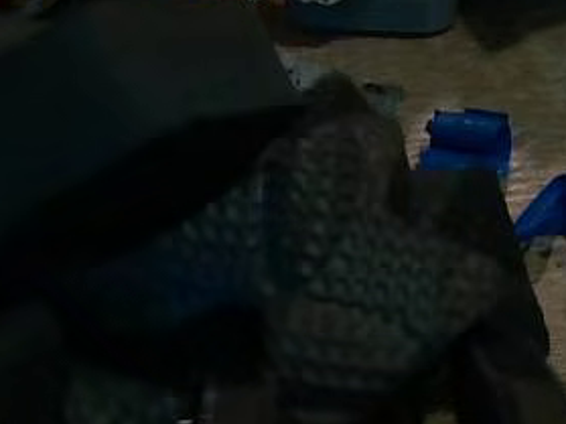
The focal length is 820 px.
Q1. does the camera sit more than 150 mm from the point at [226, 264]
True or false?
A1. false

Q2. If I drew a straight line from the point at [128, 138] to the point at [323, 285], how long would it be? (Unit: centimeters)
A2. About 2.9 cm.

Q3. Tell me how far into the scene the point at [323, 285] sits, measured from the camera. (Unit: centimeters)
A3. Somewhere near 10.0 cm.

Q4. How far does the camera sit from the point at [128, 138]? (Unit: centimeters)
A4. It's 9.3 cm away.

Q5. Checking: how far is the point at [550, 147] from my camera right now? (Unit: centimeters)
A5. Close to 19.8 cm.

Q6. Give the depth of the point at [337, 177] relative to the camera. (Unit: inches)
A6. It's roughly 4.1 in from the lens.

